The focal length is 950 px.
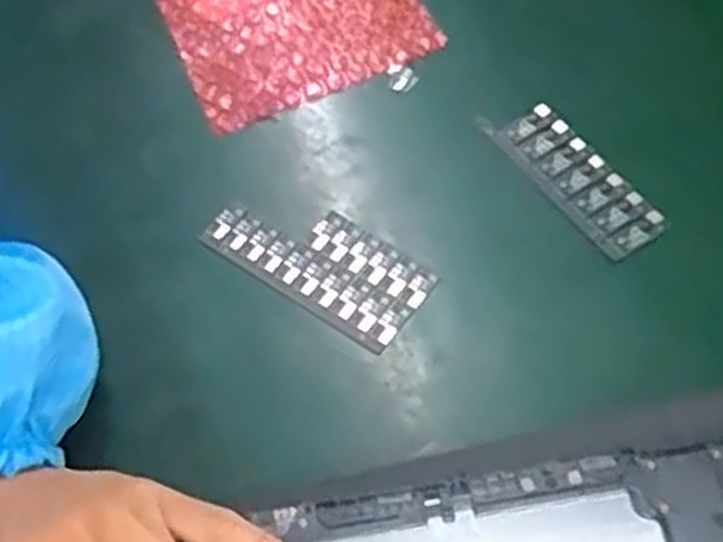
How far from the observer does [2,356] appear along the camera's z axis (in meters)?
0.315

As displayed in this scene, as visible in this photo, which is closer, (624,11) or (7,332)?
(7,332)

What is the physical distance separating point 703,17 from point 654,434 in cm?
26.7

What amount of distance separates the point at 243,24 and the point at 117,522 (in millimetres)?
275

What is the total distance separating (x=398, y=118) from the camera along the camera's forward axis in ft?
2.200

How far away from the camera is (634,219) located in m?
0.389

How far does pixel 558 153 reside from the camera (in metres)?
0.411

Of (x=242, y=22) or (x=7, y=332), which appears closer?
(x=7, y=332)

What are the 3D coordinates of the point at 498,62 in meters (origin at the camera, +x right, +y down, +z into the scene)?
(0.086, -0.132, 0.600)

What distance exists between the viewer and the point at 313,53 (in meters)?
0.457

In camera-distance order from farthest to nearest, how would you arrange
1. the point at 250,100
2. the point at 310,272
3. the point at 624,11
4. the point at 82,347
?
the point at 624,11 > the point at 250,100 > the point at 310,272 > the point at 82,347

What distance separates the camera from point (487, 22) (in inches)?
23.87

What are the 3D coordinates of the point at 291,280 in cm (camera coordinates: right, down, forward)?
(-3.0, 0.4, 39.4)

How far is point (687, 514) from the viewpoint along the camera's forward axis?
302 mm

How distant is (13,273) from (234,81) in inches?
6.55

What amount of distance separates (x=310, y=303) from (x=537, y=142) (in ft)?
0.403

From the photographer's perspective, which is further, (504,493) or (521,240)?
(521,240)

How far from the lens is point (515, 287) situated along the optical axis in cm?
61.3

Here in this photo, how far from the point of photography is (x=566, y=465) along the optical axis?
0.314 meters

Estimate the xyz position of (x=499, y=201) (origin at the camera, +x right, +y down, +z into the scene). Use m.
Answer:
(0.089, -0.045, 0.618)

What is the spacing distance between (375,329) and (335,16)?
177 mm

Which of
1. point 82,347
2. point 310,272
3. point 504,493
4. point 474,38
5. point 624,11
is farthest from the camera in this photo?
point 474,38

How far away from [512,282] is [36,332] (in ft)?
1.178
